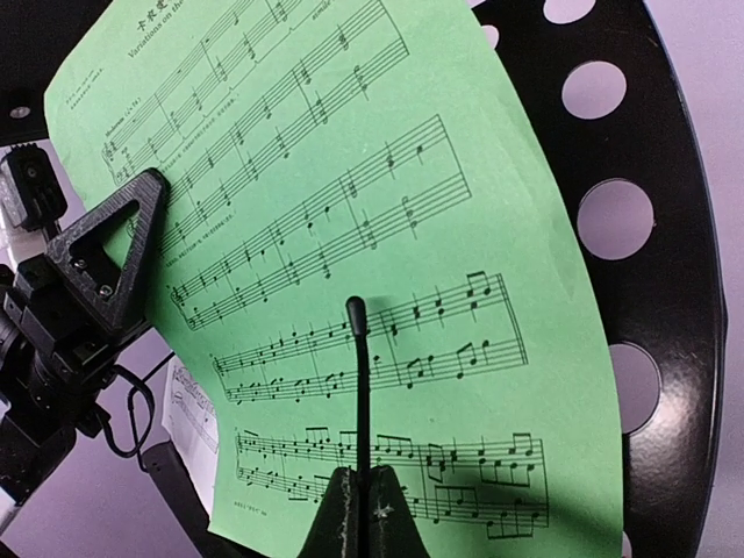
Input: Along the hand's own axes, what displacement gets it to the green sheet @ (384, 198)?
A. 0.6 cm right; 6.0 cm up; 5.1 cm forward
B. 0.6 cm right; 6.0 cm down; 5.1 cm forward
Output: A. 0.6 cm right; 6.0 cm up; 5.1 cm forward
